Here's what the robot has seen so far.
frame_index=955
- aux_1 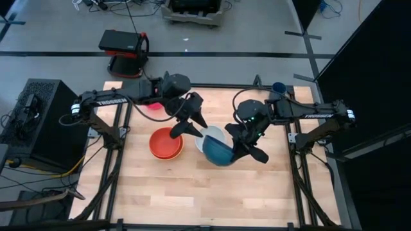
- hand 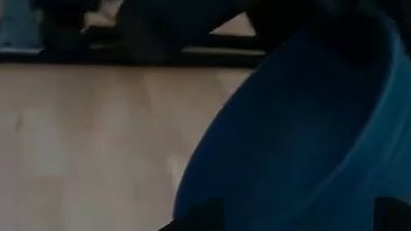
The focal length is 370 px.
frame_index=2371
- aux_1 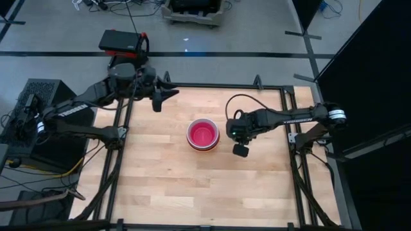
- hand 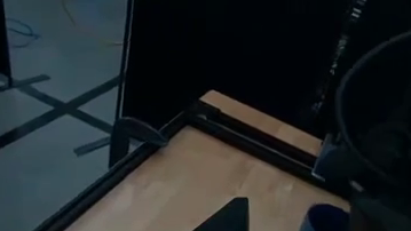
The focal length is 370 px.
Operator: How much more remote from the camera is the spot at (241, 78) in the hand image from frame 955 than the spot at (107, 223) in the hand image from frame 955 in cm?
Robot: Around 24.5 cm deeper.
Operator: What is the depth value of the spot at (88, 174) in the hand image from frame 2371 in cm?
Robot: The camera is 168.8 cm from the spot at (88, 174) in the hand image from frame 2371.
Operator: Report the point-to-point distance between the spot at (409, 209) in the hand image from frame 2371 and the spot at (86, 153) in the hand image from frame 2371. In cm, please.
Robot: It's about 165.5 cm.
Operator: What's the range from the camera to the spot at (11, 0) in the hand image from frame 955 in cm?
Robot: 62.4 cm, roughly.
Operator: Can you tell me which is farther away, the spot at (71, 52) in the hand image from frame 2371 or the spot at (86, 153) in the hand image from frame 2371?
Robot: The spot at (71, 52) in the hand image from frame 2371 is further.
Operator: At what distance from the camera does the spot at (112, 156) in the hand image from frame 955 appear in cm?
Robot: It's about 50.3 cm away.
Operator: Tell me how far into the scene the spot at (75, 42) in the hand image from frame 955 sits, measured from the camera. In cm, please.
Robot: The camera is 58.3 cm from the spot at (75, 42) in the hand image from frame 955.
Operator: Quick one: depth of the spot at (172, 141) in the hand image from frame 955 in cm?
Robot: Approximately 54.3 cm.
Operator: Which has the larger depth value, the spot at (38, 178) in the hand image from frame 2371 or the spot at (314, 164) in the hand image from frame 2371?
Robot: The spot at (38, 178) in the hand image from frame 2371 is the more distant one.
